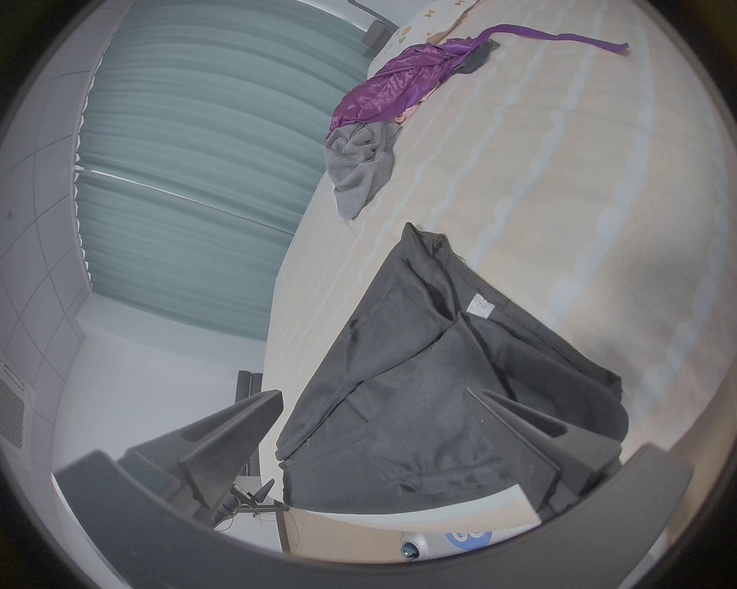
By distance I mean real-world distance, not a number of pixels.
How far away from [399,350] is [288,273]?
98.5 centimetres

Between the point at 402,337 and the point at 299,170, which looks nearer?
the point at 402,337

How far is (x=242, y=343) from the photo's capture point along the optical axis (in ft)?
7.559

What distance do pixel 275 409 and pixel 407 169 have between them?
1.111 ft

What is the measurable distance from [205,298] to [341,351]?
2.316 metres

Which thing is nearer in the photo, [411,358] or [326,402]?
[411,358]

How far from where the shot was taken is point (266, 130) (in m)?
1.052

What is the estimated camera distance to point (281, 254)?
1.762 metres

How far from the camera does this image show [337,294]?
37.5 cm

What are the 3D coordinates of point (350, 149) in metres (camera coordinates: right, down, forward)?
(-0.032, -0.264, 0.314)

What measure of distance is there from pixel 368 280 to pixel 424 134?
0.261 metres

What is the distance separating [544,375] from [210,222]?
2028 millimetres

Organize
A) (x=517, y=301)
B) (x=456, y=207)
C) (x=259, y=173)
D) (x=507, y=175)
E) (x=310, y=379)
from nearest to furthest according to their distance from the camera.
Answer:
(x=517, y=301) < (x=507, y=175) < (x=456, y=207) < (x=310, y=379) < (x=259, y=173)

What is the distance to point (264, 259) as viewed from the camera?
1.754 m

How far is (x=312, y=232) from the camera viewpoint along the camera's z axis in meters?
0.785

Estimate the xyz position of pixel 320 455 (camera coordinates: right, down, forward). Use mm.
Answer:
(-74, 251, 252)

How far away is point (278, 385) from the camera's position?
60.7 cm

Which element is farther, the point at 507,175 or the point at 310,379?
the point at 310,379

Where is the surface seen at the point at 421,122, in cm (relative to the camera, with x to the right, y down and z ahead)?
(9.7, -31.2, 28.6)

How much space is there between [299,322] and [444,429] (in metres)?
0.512

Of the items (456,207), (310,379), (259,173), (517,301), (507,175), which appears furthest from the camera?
(259,173)

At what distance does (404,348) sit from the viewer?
18.5 centimetres

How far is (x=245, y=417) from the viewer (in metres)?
0.059
